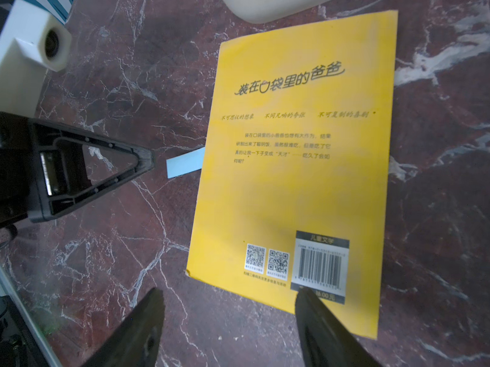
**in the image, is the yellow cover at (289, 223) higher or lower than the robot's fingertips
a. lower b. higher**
b

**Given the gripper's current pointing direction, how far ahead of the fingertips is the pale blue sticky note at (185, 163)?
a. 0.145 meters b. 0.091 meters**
a

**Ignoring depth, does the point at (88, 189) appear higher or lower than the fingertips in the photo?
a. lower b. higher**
b

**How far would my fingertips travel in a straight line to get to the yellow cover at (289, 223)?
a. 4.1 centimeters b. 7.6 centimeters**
b

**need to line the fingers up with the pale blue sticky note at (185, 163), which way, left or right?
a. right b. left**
b

